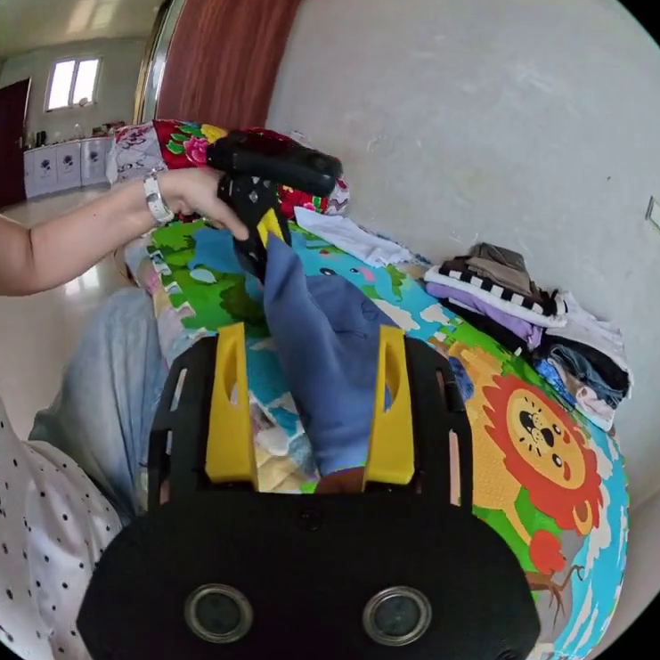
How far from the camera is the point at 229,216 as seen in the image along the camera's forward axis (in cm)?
22.8

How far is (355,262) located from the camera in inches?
28.63

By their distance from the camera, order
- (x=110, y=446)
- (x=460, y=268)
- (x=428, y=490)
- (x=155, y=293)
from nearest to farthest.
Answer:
(x=428, y=490) < (x=110, y=446) < (x=155, y=293) < (x=460, y=268)

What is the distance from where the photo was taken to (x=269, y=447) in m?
0.240

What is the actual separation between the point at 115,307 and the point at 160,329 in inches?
4.44

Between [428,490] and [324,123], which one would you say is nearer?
[428,490]

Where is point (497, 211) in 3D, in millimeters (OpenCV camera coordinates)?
(608, -416, 732)

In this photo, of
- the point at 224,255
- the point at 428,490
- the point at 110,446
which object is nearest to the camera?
the point at 428,490

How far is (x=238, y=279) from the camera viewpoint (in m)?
0.463

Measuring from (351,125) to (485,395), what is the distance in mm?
1203

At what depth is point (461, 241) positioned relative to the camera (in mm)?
861

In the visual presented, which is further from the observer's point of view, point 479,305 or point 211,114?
point 211,114

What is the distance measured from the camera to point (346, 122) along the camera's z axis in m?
0.944

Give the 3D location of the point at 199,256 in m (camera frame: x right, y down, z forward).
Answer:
(-0.287, -0.162, 0.495)

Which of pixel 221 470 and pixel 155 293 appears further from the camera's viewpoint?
pixel 155 293

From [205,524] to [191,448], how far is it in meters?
0.025

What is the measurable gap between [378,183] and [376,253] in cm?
46.0

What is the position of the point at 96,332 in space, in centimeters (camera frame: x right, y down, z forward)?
(-41.0, 0.6, 32.3)

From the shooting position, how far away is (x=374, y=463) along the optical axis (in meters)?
0.063

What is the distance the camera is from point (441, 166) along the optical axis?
796 millimetres

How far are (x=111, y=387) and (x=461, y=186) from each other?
1161 mm

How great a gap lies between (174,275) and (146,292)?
0.254 ft

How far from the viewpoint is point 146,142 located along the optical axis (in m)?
0.536
